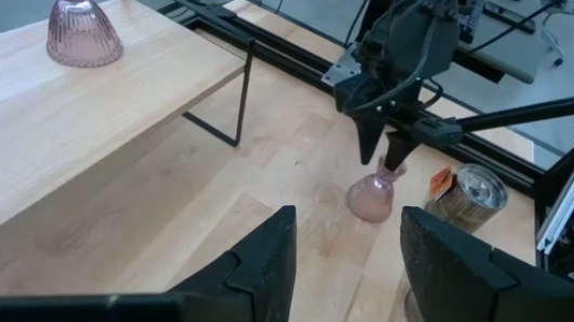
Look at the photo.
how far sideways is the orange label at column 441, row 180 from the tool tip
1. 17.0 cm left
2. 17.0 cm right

2

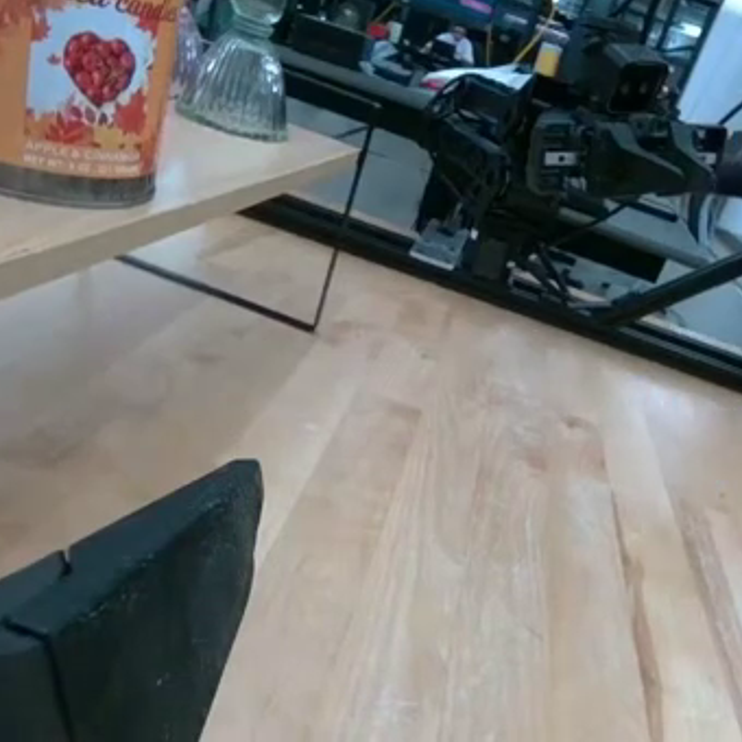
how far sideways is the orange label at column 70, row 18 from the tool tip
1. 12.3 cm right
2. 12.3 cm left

2

